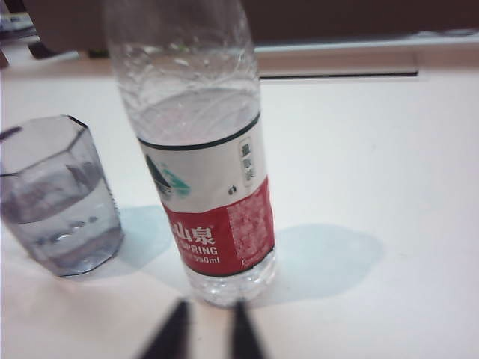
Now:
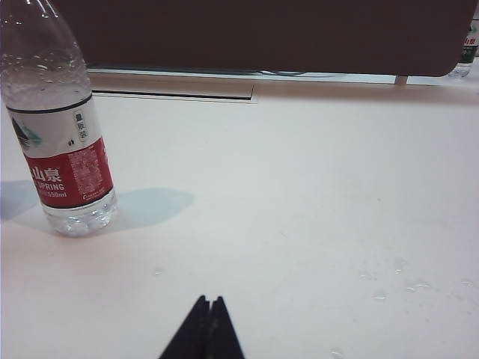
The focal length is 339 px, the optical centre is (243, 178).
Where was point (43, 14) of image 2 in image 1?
out of view
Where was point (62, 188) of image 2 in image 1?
[215, 252]
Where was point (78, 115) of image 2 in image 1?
[246, 147]
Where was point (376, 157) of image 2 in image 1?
out of view
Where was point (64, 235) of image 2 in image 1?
[211, 304]
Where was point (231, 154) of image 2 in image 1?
[418, 166]
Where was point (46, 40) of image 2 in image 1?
[201, 20]
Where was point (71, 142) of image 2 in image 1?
[232, 189]
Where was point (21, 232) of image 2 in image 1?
[155, 291]
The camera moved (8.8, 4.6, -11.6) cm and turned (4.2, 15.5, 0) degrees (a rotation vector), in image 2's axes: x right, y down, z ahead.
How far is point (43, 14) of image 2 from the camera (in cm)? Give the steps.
In image 1: out of view, so can't triangulate
Depth ≈ 23.9 cm
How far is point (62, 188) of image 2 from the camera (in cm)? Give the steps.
In image 1: (215, 252)
Lens distortion: small
With the camera's turn undone = (215, 252) rotated by (-4.2, -15.5, 0) degrees = (117, 284)
Parallax in y = 284 − 188 = 96 px
Pixels from centre = 284 − 178 = 106 px
Depth = (focal length × move down − pixels from centre × move ahead) ÷ parallax = (339 × 4.6 − 106 × (-11.6)) ÷ 96 = (1559.4 − (-1229.6)) ÷ 96 = 2789 ÷ 96 = 29.1 cm
